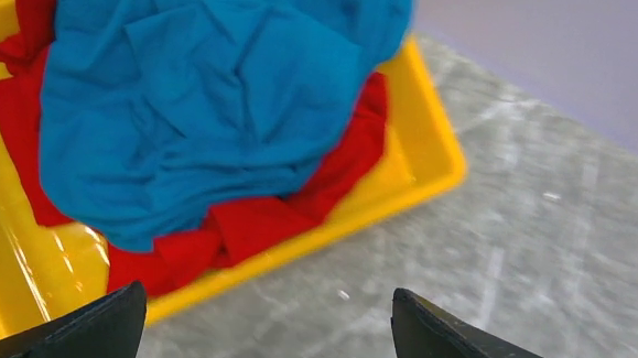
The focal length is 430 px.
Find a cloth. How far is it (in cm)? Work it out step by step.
Location: (188, 101)
Edge pixels: (42, 115), (350, 115)
Apparent size = 350 - 42 = 308 px
Real size ≈ 22.9 cm
Distance = focal length · real size / apparent size = 430 · 22.9 / 308 = 32.0 cm
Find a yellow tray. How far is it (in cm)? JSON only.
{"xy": [29, 274], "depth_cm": 33.3}
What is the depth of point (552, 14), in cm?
43.1
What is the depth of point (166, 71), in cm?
31.0
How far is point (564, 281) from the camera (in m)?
0.45
